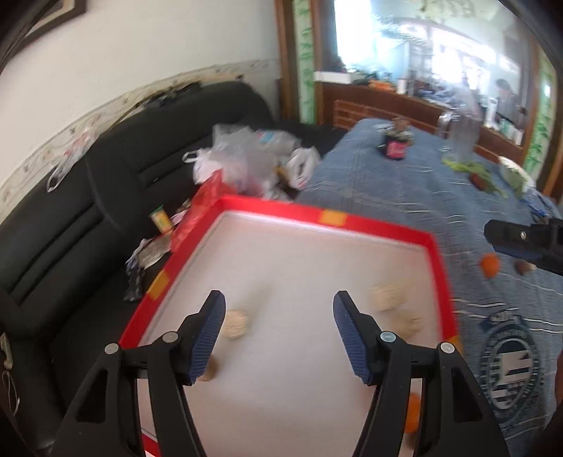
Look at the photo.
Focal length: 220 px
In this picture, how far from the camera is pixel (423,243) (centimetres)? Format: JSON
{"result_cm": 22.2}
Depth to pixel (396,186), please. Use centimetres. Format: JSON
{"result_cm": 32.8}
Is pixel (126,299) at a shallower depth than pixel (285,423)? Format: JSON
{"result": false}
pixel (357,190) vs pixel (144,270), which is further away
Format: JSON
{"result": "pixel (144,270)"}
